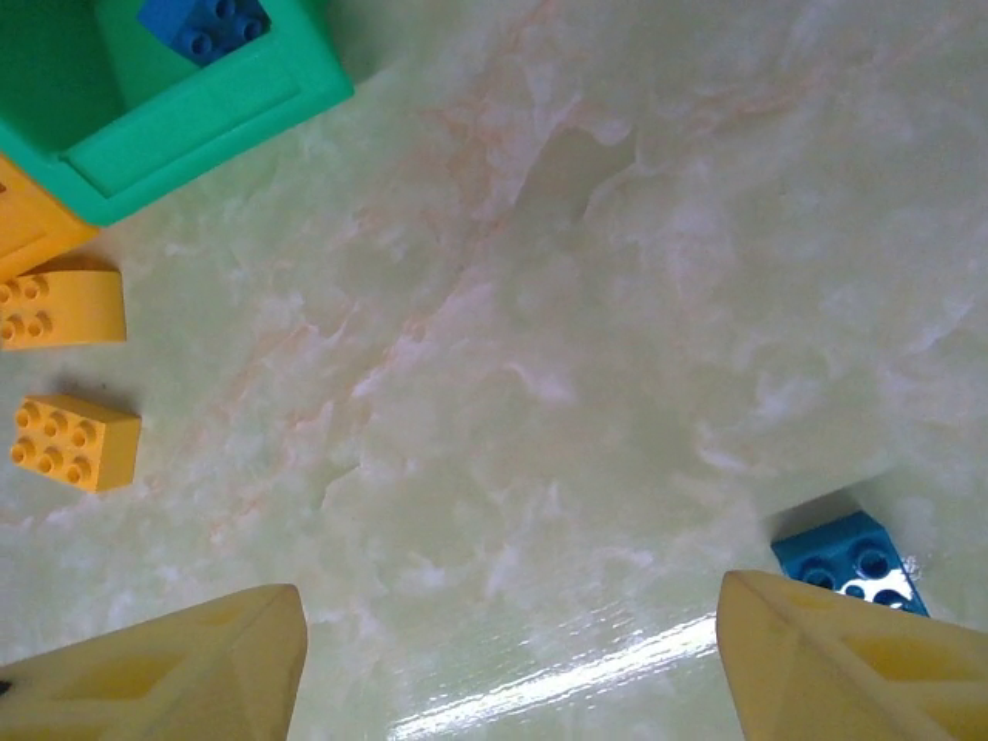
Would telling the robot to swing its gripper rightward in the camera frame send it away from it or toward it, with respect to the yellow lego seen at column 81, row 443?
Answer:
Away from it
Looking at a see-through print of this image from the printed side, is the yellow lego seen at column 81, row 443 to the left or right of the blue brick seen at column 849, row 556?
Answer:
Left
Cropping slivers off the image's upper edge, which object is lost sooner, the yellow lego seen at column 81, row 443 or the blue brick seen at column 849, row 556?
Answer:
The yellow lego
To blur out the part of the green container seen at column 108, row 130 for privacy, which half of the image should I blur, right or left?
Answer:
Left
